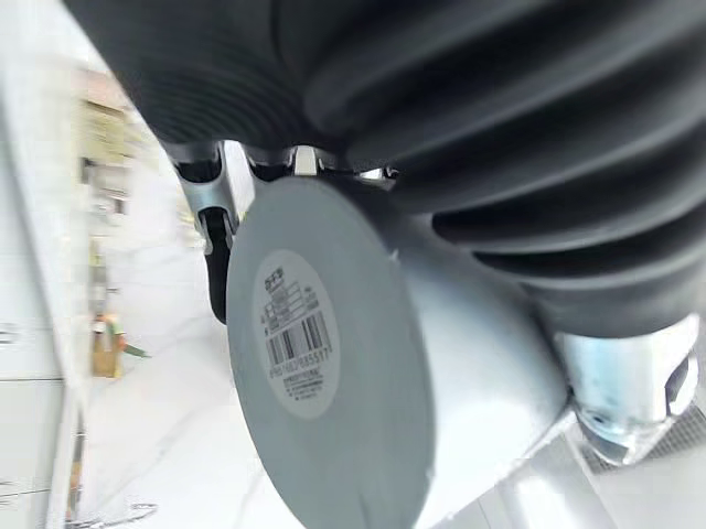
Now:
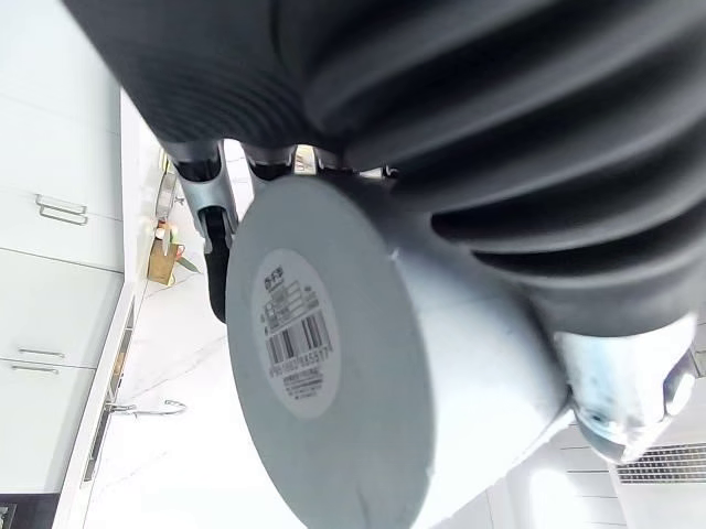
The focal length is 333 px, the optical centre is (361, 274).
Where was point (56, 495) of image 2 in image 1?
out of view
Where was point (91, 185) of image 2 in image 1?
[13, 299]
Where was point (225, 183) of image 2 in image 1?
on the gripper
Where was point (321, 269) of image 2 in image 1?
moved
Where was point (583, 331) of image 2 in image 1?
on the gripper
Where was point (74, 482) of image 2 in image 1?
out of view
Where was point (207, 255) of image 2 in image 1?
on the gripper
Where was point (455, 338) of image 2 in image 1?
moved
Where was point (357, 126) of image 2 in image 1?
on the gripper
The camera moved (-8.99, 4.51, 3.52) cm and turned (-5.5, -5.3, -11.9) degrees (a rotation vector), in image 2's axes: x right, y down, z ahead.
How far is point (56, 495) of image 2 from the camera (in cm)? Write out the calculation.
Match in image 1: out of view, so can't triangulate
Depth by eye: about 96.1 cm
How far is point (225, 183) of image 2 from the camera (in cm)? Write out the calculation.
Match in image 1: it moves with the camera, so can't triangulate
Depth by eye: about 11.9 cm
